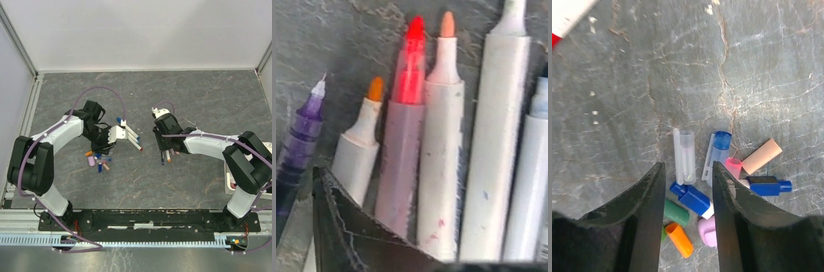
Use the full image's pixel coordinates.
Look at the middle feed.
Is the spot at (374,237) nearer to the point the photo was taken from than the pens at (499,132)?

yes

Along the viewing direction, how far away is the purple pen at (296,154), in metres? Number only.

0.14

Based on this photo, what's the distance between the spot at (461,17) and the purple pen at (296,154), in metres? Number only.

0.07

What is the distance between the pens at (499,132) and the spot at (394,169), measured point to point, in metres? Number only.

0.03

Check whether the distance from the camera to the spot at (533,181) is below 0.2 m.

yes

